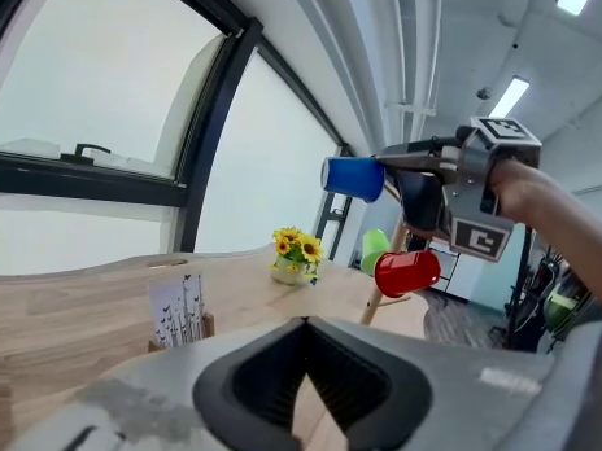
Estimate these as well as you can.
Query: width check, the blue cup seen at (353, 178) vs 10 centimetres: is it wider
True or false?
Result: False.
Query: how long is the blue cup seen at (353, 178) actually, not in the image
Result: Approx. 8.9 centimetres.
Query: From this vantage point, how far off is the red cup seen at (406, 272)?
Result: Approx. 24.3 centimetres.
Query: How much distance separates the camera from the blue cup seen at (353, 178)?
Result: Approx. 26.2 centimetres.
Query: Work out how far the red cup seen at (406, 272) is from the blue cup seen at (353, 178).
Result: Approx. 14.9 centimetres.
